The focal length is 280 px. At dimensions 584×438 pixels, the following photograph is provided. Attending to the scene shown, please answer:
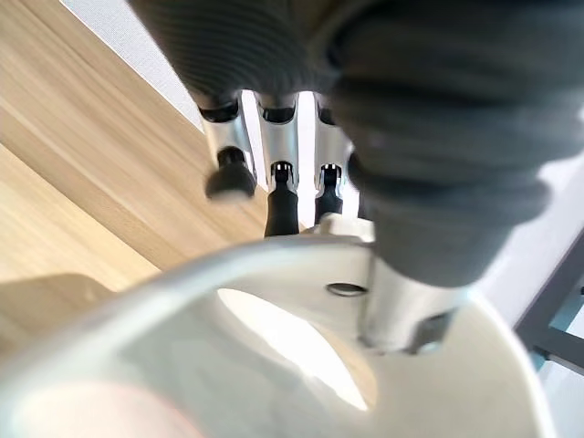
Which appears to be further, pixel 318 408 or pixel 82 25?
pixel 318 408

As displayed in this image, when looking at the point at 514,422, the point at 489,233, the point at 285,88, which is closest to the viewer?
the point at 489,233

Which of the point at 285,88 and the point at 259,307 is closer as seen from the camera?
the point at 285,88

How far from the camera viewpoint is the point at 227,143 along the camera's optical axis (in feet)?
0.34

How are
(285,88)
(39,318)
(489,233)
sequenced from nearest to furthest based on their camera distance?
(489,233), (285,88), (39,318)

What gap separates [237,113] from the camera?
0.313 feet

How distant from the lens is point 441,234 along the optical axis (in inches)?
2.17

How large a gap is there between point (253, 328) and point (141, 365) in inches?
2.30

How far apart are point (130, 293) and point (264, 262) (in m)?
0.07

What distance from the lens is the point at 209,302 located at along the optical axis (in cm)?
15.8

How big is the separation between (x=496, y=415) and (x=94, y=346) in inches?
7.31

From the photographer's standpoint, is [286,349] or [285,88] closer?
[285,88]

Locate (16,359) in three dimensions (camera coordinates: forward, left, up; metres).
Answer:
(0.101, 0.106, -0.050)

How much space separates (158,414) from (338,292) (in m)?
0.12

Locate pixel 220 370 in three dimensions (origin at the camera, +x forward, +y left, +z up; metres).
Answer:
(0.155, 0.045, -0.081)

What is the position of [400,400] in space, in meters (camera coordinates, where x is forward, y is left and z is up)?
(0.151, -0.055, -0.095)

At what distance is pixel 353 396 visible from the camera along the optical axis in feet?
0.57

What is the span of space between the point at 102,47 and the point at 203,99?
7.8cm

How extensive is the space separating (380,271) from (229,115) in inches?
2.74

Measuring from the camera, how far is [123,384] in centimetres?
12.3

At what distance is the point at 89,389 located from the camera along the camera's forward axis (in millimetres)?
110

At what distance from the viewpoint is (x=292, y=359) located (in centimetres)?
17.2

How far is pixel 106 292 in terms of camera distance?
114 mm
